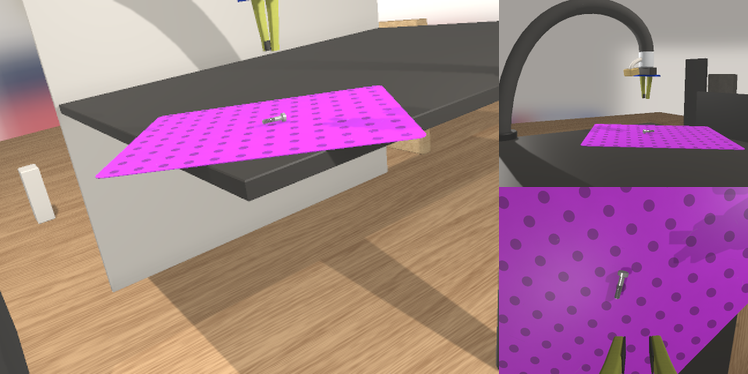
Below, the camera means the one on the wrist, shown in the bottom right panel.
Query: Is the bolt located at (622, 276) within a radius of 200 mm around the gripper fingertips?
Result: yes
